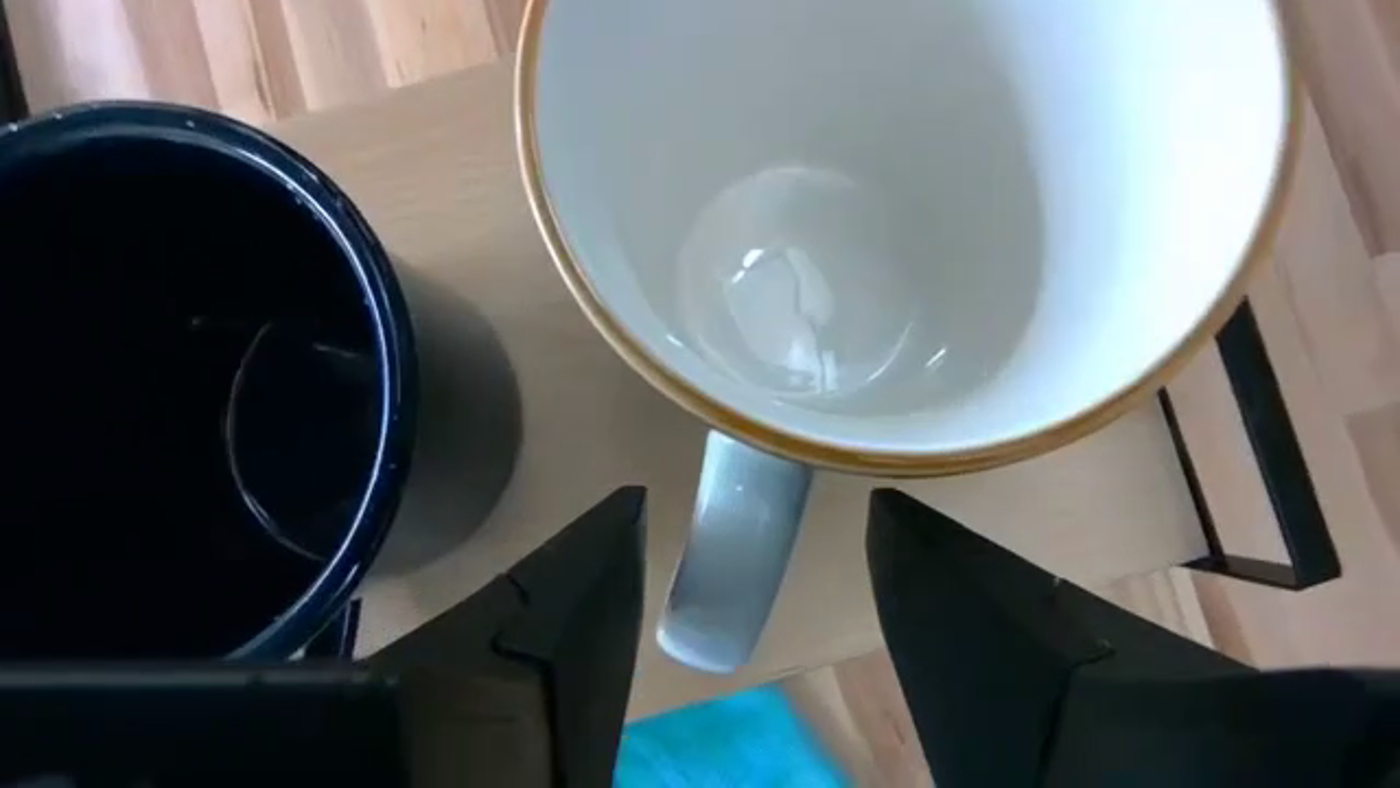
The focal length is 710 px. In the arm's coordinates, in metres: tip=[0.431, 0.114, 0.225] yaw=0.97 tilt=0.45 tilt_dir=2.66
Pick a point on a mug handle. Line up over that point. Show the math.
Mug handle: pixel (727, 550)
Spot straight below the gripper: (770, 523)
Offset right in the picture ≈ -0.007 m
Offset up in the picture ≈ -0.004 m
Picture right, in the arm's axes = (cos(yaw), sin(yaw)) = (cos(0.97), sin(0.97)) = (0.565, 0.825)
Picture up, in the arm's axes = (-sin(yaw), cos(yaw)) = (-0.825, 0.565)
Move = offset right × picture right + offset up × picture up = -0.007 × (0.565, 0.825) + (-0.004) × (-0.825, 0.565) = (-0.001, -0.008) m
New position = tip + move = (0.431, 0.114) + (-0.001, -0.008) = (0.430, 0.106) m
Distance to move = √((-0.001)² + (-0.008)²) = 0.008 m
Already lined up (within 0.02 m)? 0.008 < 0.02, so yes
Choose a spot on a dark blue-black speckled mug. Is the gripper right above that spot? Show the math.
Dark blue-black speckled mug: pixel (165, 373)
Spot straight below the gripper: (770, 523)
Offset right in the picture ≈ -0.150 m
Offset up in the picture ≈ 0.034 m
Picture right, in the arm's axes = (cos(yaw), sin(yaw)) = (cos(0.97), sin(0.97)) = (0.565, 0.825)
Picture up, in the arm's axes = (-sin(yaw), cos(yaw)) = (-0.825, 0.565)
Move = offset right × picture right + offset up × picture up = -0.150 × (0.565, 0.825) + 0.034 × (-0.825, 0.565) = (-0.113, -0.105) m
New position = tip + move = (0.431, 0.114) + (-0.113, -0.105) = (0.318, 0.009) m
Distance to move = √((-0.113)² + (-0.105)²) = 0.154 m
Lined up (within 0.02 m)? 0.154 ≥ 0.02, so no
